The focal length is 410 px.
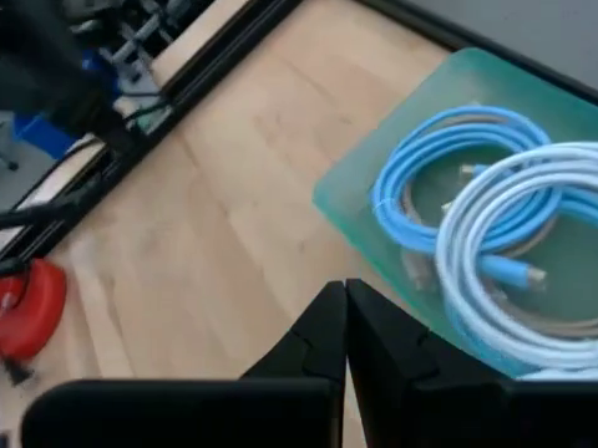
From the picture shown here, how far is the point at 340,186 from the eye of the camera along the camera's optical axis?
0.42 meters

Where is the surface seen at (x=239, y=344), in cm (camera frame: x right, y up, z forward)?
(-6.0, -12.1, 40.4)

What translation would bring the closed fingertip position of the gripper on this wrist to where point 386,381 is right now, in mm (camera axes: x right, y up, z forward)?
(3, -7, -41)

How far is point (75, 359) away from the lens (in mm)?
513

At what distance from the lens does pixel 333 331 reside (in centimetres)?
7.3

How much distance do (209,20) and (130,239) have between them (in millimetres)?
395

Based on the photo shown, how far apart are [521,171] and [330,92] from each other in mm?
285

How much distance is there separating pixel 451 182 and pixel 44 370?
0.56 m

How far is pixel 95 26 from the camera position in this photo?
0.27 m

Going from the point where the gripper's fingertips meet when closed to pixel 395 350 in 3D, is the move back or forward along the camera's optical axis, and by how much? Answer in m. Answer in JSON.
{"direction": "back", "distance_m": 0.043}

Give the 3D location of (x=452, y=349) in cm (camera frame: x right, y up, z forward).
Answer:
(2.6, -2.1, 6.6)

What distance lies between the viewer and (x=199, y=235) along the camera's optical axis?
0.49 m

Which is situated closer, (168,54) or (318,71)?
(318,71)

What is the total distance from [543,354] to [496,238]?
7.4 cm

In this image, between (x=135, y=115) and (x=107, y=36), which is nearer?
(x=107, y=36)

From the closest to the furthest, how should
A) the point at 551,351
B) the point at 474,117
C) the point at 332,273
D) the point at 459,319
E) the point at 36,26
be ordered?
the point at 36,26 < the point at 551,351 < the point at 459,319 < the point at 474,117 < the point at 332,273

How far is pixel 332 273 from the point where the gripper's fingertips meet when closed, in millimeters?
279

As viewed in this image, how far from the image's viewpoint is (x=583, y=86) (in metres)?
0.34

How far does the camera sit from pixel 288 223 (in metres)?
0.44

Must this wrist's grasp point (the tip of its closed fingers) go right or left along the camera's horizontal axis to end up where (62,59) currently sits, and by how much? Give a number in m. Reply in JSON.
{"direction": "left", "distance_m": 0.122}

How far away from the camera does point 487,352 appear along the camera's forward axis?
0.860ft

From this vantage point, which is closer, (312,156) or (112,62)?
(312,156)

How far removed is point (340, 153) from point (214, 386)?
419mm

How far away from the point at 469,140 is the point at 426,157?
0.04 meters

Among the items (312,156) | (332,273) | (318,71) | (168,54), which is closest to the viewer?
(332,273)

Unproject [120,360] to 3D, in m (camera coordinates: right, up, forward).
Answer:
(-0.212, -0.161, 0.474)

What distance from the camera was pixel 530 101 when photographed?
358 millimetres
